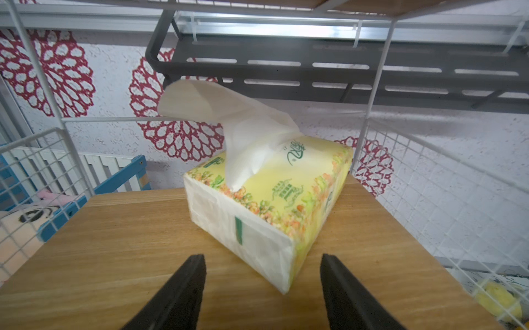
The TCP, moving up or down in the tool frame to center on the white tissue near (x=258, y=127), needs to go 4.7 cm up.
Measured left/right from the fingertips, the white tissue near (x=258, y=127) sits 0.4 cm to the left.
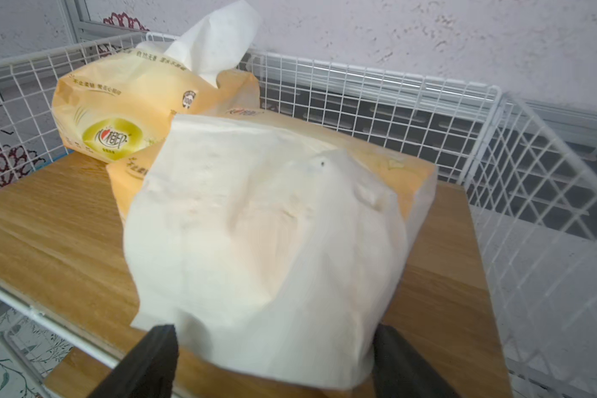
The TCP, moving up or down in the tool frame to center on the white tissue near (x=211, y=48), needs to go 7.5 cm up.
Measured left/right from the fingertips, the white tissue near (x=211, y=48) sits 4.7 cm to the left.
